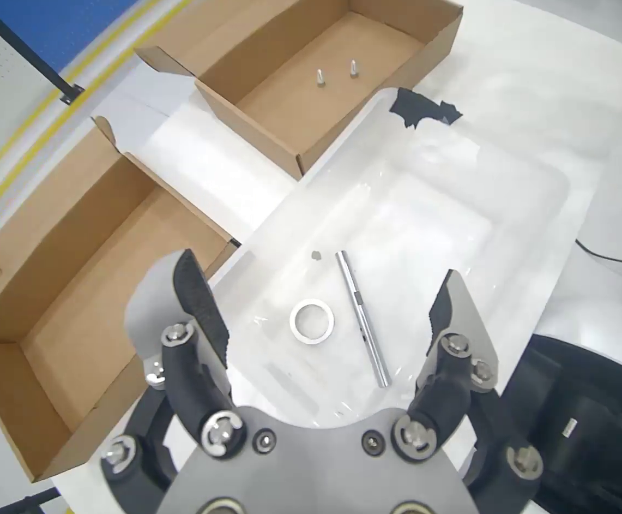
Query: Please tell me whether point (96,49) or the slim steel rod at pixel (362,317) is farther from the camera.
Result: Point (96,49).
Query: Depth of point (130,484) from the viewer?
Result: 5.9 cm.
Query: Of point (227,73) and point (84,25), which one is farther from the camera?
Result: Point (84,25).
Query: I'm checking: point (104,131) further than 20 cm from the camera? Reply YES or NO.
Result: YES.
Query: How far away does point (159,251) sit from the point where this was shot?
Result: 35.1 cm.
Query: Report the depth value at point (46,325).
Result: 33.6 cm.
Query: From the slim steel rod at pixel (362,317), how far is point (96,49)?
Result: 221.7 cm.
